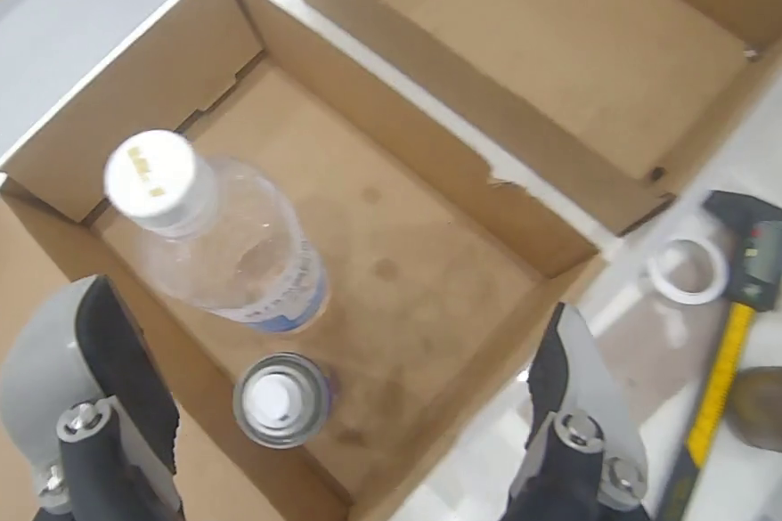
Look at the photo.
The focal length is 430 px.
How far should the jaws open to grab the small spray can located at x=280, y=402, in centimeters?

4.5 cm

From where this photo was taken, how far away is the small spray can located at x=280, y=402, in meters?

0.185 m

